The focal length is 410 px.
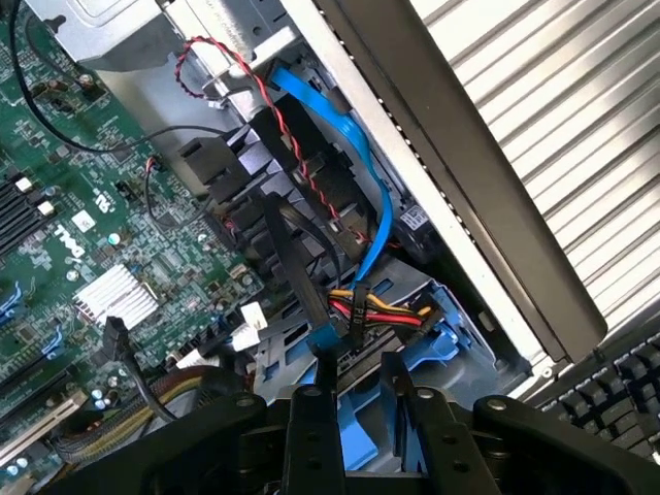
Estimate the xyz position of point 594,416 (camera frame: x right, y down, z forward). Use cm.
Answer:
(24.6, 15.2, 37.2)

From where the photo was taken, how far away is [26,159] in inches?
11.42

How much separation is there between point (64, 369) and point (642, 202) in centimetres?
53.3

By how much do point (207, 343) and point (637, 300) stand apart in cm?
41.6

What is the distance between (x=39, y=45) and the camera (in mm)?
280

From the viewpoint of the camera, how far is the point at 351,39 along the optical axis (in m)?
0.165

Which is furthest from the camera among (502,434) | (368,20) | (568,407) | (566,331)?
(568,407)

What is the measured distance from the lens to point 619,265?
0.398m

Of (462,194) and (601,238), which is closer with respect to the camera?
(462,194)

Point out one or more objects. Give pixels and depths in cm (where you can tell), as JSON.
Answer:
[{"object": "drive cage", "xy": [397, 278], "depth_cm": 22.6}, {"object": "blue SATA cable", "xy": [345, 129]}, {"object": "motherboard", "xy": [62, 154], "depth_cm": 29.1}, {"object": "twisted red-and-black wire", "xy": [297, 151]}, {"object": "black keyboard", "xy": [608, 397], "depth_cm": 37.1}]

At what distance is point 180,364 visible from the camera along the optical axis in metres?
0.277

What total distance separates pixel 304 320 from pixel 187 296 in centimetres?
11.4

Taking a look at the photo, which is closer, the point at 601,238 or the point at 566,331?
the point at 566,331

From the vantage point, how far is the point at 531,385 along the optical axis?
7.81 inches

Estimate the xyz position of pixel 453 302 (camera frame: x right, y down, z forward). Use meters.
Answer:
(0.062, 0.026, 0.204)

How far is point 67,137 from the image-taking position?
11.18 inches

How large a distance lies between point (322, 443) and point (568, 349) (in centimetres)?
16.5

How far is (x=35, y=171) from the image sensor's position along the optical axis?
0.292m
